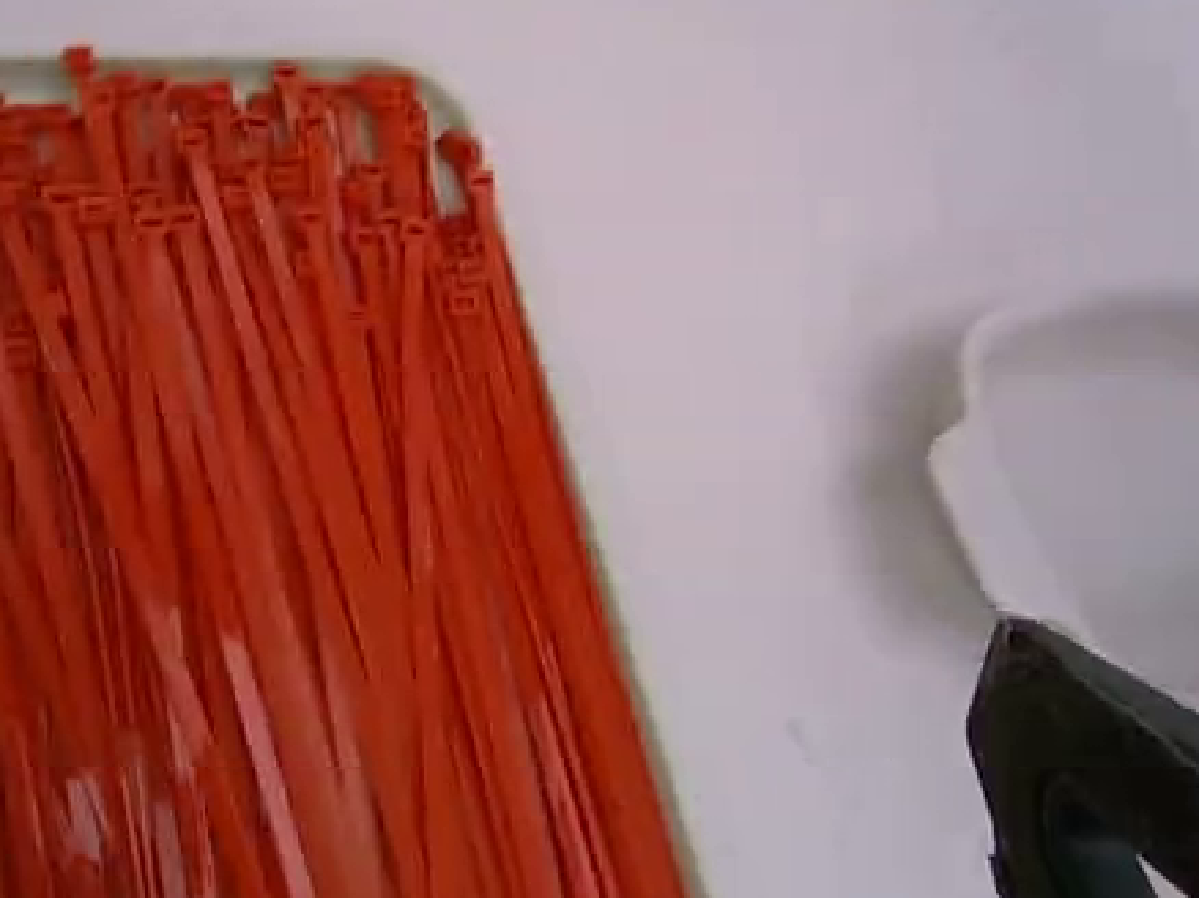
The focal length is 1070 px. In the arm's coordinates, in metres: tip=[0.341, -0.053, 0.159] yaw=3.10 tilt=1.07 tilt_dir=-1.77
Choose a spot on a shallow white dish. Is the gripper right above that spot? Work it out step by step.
Shallow white dish: pixel (1140, 480)
Spot straight below the gripper: (241, 878)
Offset right in the image ≈ 0.319 m
Offset up in the image ≈ 0.138 m
Image right, in the arm's axes = (cos(yaw), sin(yaw)) = (cos(3.10), sin(3.10)) = (-0.999, 0.042)
Image up, in the arm's axes = (-sin(yaw), cos(yaw)) = (-0.042, -0.999)
Move = offset right · image right + offset up · image up = 0.319 · (-0.999, 0.042) + 0.138 · (-0.042, -0.999) = (-0.324, -0.124) m
Goal = tip + move = (0.341, -0.053) + (-0.324, -0.124) = (0.017, -0.177) m
Distance to move = √((-0.324)² + (-0.124)²) = 0.347 m
Lined up (within 0.02 m)? 0.347 ≥ 0.02, so no
